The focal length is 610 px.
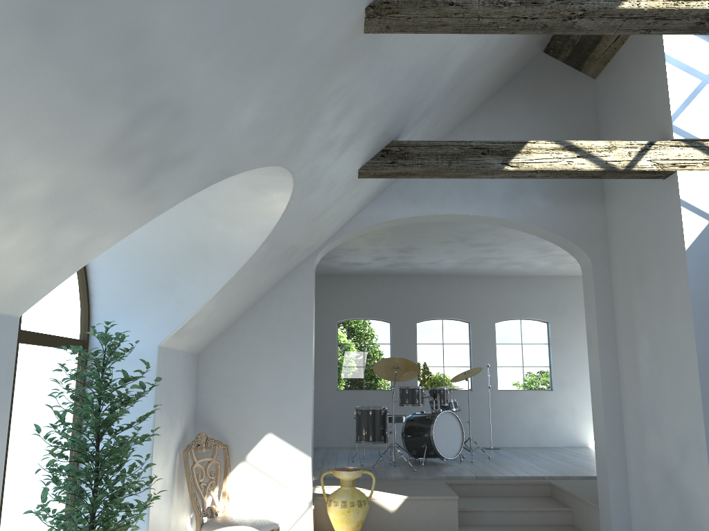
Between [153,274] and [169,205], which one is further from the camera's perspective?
[153,274]

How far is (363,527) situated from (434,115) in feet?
12.8

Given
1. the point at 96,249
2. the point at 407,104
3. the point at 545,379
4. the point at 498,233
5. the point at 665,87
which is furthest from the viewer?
the point at 545,379

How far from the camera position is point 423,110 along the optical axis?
14.9ft

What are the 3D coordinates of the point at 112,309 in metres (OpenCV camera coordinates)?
(-1.72, 0.31, 4.37)

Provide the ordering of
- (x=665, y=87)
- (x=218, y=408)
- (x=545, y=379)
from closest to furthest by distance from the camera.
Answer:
1. (x=665, y=87)
2. (x=218, y=408)
3. (x=545, y=379)

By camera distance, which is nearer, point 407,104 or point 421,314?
point 407,104

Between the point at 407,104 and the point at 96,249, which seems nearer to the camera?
the point at 96,249

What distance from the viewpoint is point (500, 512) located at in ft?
20.3

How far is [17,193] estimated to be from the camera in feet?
6.16

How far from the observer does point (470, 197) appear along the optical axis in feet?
19.0

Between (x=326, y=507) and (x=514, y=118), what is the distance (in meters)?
4.19

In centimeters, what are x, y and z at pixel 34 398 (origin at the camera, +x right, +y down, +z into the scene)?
(-190, 79, 365)

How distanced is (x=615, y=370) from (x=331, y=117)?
12.2ft

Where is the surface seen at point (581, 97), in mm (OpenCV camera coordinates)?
(2225, -1649, 6005)

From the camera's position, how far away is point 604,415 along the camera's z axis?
5.43 meters

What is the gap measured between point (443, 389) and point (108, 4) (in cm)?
766

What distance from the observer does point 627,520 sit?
5.26 metres

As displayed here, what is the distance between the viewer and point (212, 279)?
4.33 metres

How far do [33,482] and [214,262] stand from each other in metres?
1.73

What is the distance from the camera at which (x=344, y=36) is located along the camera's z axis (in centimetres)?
266

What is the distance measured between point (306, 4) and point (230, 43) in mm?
351

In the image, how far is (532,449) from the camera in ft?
32.8
